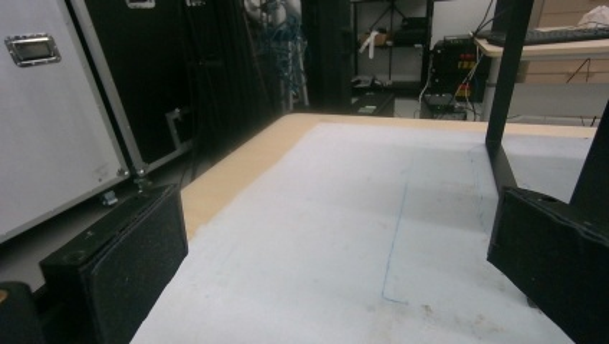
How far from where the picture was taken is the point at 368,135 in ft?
1.226

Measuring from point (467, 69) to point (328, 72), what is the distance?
3.122 feet

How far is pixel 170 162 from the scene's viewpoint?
1.754 metres

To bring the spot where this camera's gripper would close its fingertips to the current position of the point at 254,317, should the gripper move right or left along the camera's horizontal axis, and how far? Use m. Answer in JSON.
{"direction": "left", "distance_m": 0.036}

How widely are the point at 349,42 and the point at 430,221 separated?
2.009 meters

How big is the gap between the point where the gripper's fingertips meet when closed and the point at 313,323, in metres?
0.085

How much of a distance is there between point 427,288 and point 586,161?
96mm

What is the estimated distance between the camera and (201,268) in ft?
0.667

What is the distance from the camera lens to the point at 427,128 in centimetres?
37.7

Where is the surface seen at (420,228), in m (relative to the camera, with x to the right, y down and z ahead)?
(0.081, 0.040, 0.219)

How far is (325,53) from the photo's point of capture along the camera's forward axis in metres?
1.908

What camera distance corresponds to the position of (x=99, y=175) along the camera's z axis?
1493mm

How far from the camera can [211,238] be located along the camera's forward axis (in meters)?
0.230

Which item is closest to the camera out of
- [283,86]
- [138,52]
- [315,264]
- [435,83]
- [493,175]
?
[315,264]

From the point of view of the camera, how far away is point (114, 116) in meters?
1.445

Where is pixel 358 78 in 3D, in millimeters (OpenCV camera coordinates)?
(497, -877, 2894)

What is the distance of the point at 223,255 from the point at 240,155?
16.8 cm

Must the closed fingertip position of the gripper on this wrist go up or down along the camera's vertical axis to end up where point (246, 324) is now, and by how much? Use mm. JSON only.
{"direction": "down", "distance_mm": 73}

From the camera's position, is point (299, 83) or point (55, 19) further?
point (299, 83)

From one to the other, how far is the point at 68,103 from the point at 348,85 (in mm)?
1566

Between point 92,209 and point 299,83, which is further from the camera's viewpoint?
point 299,83

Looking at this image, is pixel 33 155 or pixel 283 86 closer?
pixel 33 155

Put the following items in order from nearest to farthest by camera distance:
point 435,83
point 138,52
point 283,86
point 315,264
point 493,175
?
1. point 315,264
2. point 493,175
3. point 138,52
4. point 283,86
5. point 435,83

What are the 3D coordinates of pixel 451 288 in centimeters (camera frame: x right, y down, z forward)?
(8.1, 6.4, 17.1)

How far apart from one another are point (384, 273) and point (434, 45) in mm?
2543

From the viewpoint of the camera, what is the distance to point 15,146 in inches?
47.43

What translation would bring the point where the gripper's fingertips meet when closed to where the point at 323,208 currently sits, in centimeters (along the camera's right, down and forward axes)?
(0.6, 2.2, 13.7)
